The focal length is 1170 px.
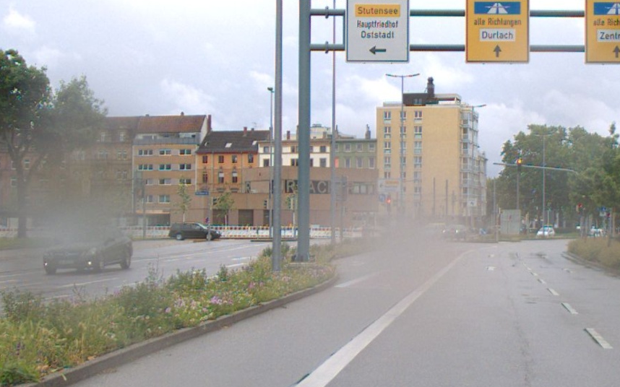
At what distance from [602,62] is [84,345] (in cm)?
2335

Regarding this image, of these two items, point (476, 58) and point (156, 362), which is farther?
point (476, 58)

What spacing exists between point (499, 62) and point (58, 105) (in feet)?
149

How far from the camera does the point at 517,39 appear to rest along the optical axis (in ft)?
104

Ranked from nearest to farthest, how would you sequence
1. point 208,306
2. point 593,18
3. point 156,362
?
point 156,362 → point 208,306 → point 593,18

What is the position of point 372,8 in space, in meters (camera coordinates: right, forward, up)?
(1.71, 31.92, 4.83)

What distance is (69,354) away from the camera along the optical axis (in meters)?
10.7

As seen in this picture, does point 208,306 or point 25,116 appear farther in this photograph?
point 25,116

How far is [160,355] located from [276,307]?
7492 millimetres

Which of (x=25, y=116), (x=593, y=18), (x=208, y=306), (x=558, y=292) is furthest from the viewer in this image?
(x=25, y=116)

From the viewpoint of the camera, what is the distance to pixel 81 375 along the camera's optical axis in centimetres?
1032

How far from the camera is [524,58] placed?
3155cm

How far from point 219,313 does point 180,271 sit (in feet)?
17.7

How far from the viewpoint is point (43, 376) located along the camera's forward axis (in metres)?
9.71

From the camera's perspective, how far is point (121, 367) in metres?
11.1

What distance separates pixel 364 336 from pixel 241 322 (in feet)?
7.33

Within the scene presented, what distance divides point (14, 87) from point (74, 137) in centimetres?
441

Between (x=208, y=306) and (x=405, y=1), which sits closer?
(x=208, y=306)

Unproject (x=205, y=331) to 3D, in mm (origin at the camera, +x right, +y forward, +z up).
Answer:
(-1296, 14647, -1631)

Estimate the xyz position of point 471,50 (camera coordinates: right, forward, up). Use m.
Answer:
(4.41, 31.71, 3.72)

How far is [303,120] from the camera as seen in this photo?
3205cm

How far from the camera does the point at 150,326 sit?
13.1 m

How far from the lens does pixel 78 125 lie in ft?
238
